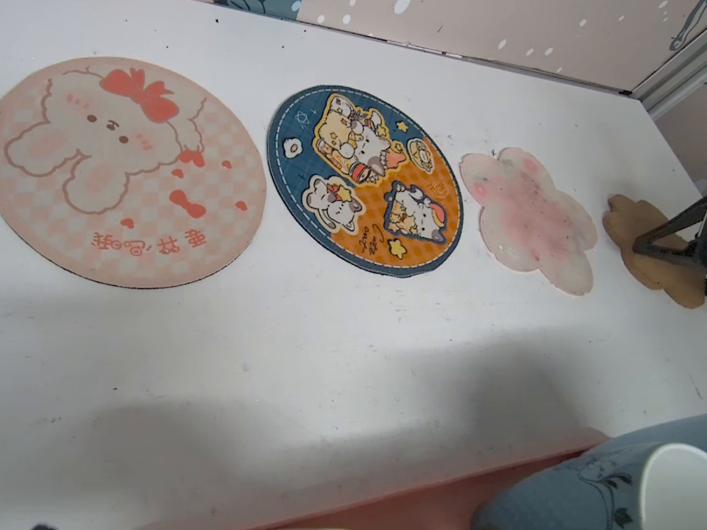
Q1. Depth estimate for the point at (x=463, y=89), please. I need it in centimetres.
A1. 51.1 centimetres

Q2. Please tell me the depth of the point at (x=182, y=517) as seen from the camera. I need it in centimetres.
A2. 18.6 centimetres

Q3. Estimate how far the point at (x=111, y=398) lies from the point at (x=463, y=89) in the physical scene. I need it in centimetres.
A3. 46.1 centimetres

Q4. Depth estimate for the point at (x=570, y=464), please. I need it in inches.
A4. 9.1 inches

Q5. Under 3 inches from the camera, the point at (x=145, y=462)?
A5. nope

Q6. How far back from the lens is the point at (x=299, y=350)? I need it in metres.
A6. 0.263 metres

